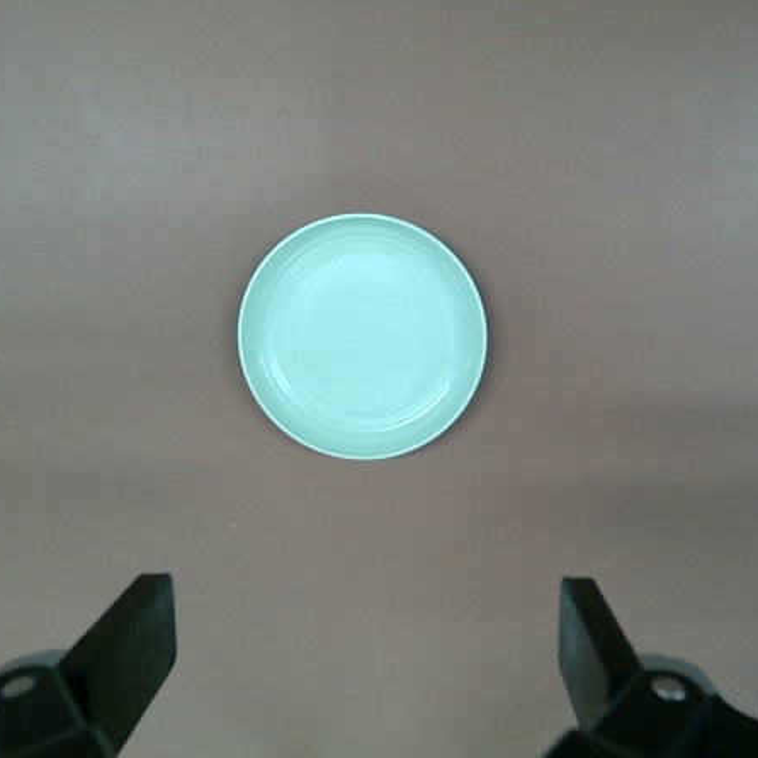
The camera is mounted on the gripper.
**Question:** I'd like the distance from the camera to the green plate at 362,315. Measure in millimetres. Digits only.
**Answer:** 539

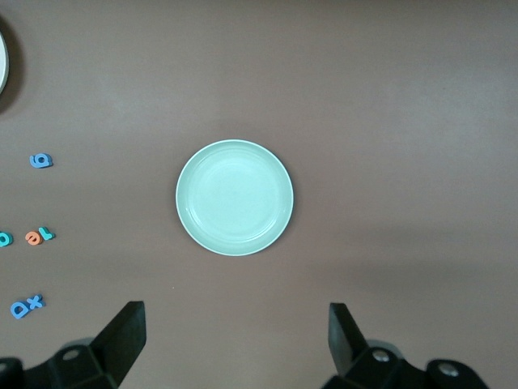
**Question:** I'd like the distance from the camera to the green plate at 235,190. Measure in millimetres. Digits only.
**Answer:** 544

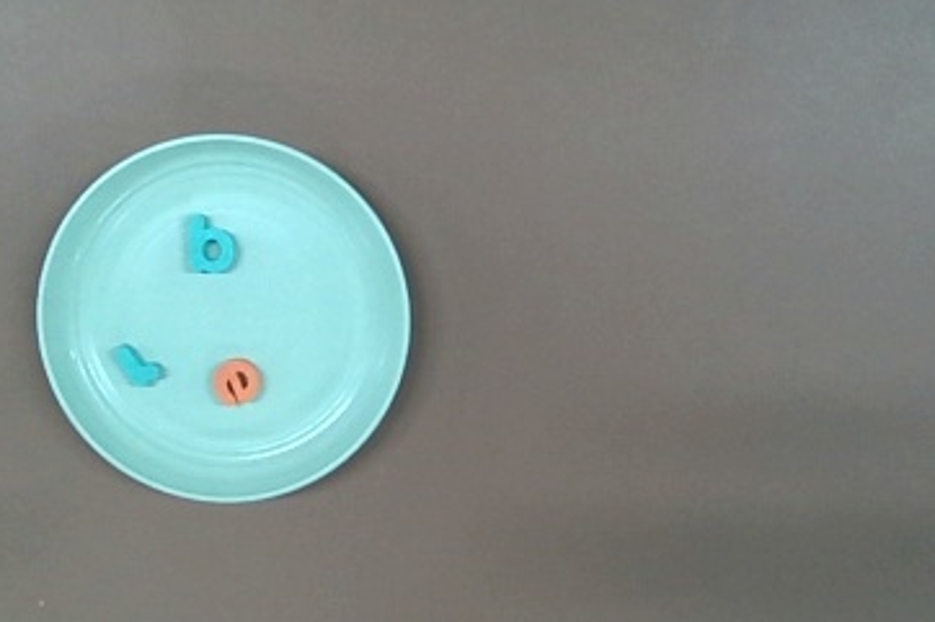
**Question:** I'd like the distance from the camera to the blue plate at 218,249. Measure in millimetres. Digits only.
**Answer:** 544

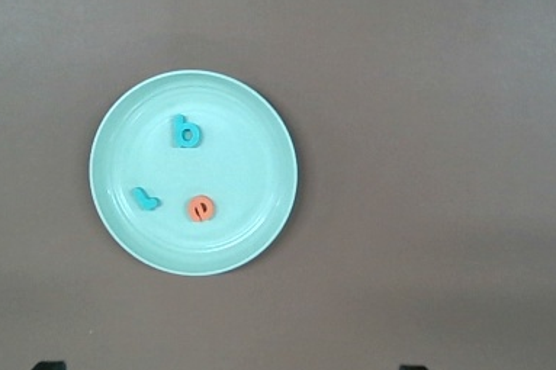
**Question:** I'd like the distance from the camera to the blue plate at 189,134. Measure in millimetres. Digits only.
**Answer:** 547

